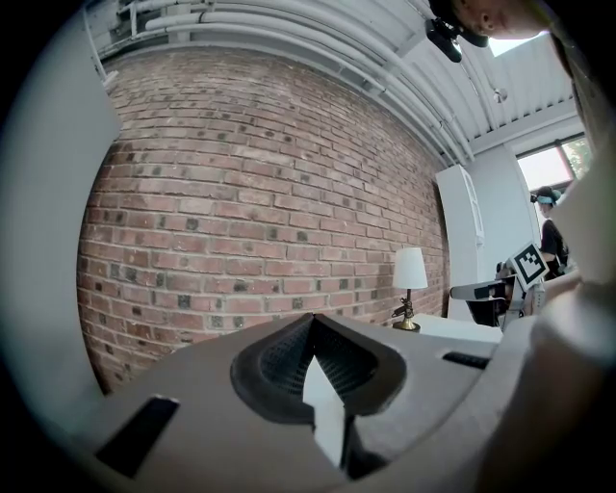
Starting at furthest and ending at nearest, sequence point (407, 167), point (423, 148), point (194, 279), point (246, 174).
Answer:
point (423, 148) → point (407, 167) → point (246, 174) → point (194, 279)

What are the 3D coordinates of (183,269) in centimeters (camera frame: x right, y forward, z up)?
(-37.2, 34.5, -7.6)

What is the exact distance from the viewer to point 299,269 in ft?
1.61

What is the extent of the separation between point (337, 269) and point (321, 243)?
0.391 feet

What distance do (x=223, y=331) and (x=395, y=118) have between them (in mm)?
1979

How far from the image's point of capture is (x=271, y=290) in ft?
1.46

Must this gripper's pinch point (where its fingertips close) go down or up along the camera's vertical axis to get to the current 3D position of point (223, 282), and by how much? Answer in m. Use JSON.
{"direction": "down", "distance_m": 0.064}

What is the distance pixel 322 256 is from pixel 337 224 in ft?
0.48

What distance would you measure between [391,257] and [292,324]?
2.441 feet

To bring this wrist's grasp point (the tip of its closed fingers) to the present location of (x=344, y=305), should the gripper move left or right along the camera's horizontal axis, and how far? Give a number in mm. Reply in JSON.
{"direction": "right", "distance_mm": 128}

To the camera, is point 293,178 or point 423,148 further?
point 423,148

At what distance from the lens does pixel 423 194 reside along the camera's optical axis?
977 mm

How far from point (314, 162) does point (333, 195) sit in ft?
0.55

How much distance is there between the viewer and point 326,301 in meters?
0.52

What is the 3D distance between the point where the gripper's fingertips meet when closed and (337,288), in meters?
0.46

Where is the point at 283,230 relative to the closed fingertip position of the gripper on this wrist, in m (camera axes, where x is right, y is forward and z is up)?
(-0.097, 0.375, 0.097)

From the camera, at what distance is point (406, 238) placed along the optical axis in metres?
0.78

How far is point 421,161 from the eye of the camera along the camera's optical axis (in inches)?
42.98

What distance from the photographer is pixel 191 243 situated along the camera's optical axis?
36.3 cm

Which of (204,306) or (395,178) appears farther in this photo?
(395,178)

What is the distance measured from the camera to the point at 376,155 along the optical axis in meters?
0.77

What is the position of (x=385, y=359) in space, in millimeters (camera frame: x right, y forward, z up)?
(33, 49, -50)

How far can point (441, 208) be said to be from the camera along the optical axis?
113.8cm

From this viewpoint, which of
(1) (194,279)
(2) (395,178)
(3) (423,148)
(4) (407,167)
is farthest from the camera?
(3) (423,148)

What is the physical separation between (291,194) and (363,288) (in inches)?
19.24

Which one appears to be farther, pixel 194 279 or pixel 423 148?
pixel 423 148

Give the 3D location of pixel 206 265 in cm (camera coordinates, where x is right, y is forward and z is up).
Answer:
(-30.6, 37.6, -6.5)
